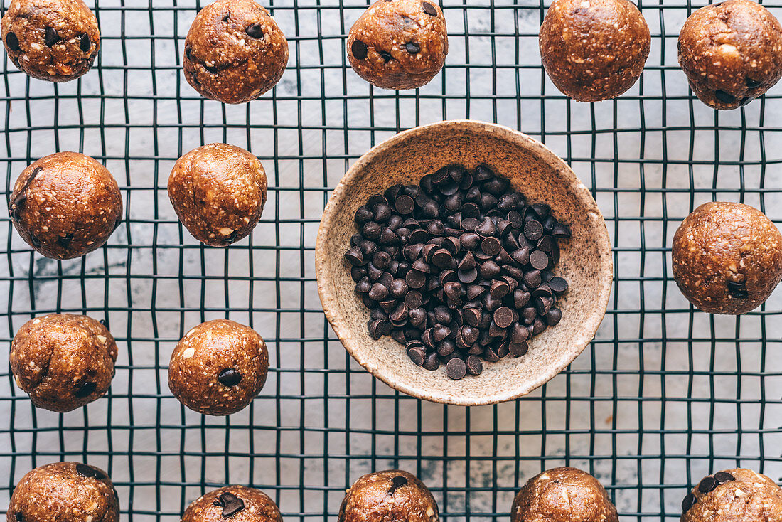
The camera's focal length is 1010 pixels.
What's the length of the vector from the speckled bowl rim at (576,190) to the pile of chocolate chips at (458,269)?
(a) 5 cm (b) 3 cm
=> a
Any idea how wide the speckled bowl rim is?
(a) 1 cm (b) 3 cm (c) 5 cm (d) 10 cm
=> d
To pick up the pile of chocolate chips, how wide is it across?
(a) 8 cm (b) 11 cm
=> a
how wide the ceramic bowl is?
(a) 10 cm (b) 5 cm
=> a
